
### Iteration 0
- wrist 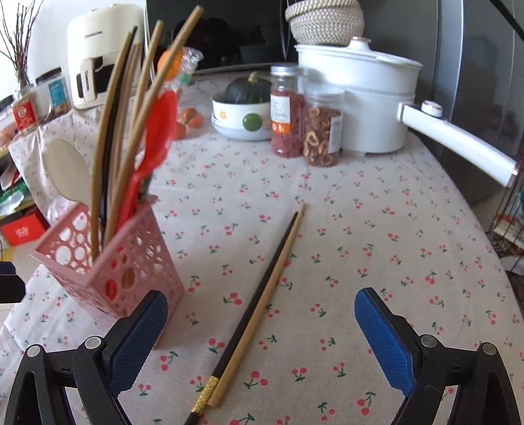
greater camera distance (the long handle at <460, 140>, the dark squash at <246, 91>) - the dark squash
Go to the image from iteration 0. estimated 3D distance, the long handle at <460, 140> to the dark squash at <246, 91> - 14.2 inches
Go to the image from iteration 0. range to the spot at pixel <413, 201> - 11.5 inches

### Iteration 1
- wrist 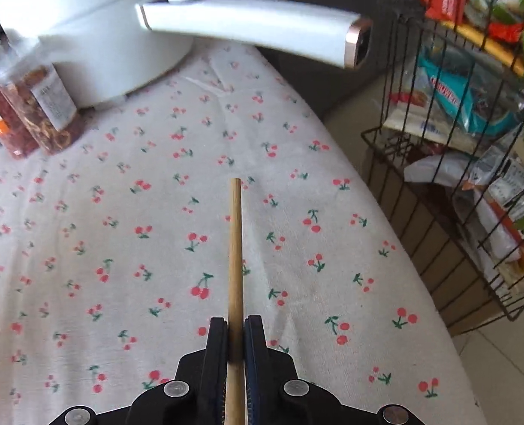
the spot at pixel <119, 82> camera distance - 11.8 inches
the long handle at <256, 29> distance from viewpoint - 8.5 inches

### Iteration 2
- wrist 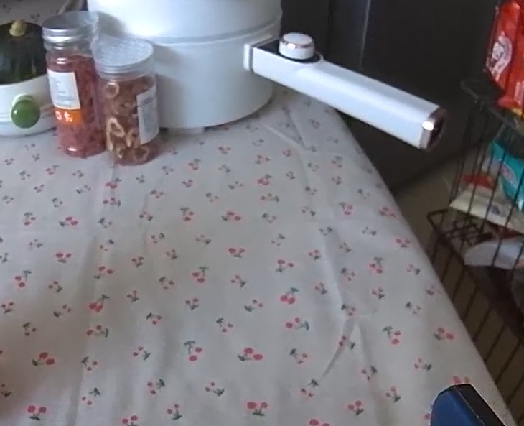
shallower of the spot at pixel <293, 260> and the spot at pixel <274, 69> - the spot at pixel <293, 260>
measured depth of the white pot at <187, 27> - 19.7 inches
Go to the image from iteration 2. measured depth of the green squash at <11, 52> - 21.3 inches
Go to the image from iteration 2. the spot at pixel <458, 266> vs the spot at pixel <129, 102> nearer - the spot at pixel <129, 102>
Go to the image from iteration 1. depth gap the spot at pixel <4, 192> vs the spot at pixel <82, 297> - 2.7 inches
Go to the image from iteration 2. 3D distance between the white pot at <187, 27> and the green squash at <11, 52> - 8.4 inches
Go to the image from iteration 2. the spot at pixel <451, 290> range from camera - 25.5 inches
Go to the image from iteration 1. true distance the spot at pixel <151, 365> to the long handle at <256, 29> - 9.6 inches
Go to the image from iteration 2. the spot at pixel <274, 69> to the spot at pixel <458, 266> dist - 12.9 inches
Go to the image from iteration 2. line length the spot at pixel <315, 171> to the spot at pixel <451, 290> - 9.8 inches
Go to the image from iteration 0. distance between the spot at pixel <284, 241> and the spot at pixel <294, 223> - 1.0 inches
